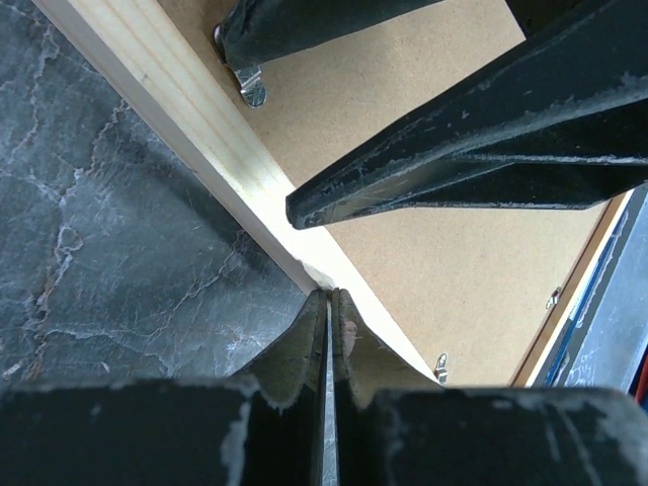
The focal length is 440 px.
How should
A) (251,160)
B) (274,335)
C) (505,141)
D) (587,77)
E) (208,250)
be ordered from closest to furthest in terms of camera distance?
1. (587,77)
2. (505,141)
3. (251,160)
4. (208,250)
5. (274,335)

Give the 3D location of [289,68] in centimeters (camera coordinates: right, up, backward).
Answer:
(-1.0, 5.0, -12.7)

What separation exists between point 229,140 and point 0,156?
49 mm

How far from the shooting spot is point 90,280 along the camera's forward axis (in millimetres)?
114

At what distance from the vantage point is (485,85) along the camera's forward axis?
70mm

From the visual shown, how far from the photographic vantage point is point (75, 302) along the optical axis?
0.113 metres

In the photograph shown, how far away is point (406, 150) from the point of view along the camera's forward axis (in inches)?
3.10

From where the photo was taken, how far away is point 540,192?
0.107m

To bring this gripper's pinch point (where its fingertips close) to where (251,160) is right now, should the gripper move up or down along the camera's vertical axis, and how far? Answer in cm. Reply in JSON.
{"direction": "up", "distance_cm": 4.0}

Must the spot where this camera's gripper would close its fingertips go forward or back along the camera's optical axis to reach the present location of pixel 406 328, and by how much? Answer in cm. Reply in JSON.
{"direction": "forward", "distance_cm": 5.5}

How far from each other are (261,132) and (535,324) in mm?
276

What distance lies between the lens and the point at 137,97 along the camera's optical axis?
0.323 feet

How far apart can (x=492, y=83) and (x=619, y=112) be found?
1.54 inches

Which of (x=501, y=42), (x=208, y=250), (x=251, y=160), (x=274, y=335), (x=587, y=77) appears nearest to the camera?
(x=587, y=77)

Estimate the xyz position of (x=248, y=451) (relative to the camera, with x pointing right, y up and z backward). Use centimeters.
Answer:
(-0.6, -1.6, -3.4)

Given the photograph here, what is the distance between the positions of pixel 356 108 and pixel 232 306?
7.8cm

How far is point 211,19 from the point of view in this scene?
11.0 centimetres

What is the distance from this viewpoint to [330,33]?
11.1cm

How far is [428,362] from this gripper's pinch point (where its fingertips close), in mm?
102

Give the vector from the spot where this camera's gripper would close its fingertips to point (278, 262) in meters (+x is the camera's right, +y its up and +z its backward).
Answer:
(-0.016, 0.013, 0.011)

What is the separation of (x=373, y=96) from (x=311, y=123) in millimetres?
28

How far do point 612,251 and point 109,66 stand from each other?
0.493 meters

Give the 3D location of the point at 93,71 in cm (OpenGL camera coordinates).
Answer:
(-5.3, 4.0, -10.2)

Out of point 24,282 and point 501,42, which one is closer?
point 24,282

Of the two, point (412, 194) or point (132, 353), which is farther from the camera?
point (132, 353)

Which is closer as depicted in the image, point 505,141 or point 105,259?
point 505,141

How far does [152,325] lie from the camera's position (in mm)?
128
